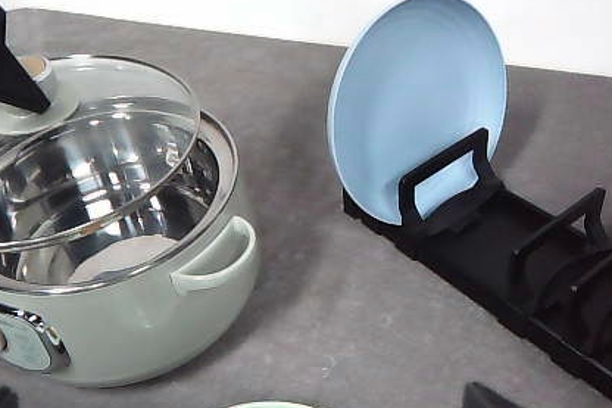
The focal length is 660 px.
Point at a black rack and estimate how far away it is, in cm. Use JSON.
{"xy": [589, 274], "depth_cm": 47.7}
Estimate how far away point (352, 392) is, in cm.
52.4
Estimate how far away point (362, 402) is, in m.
0.517
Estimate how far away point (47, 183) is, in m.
0.600
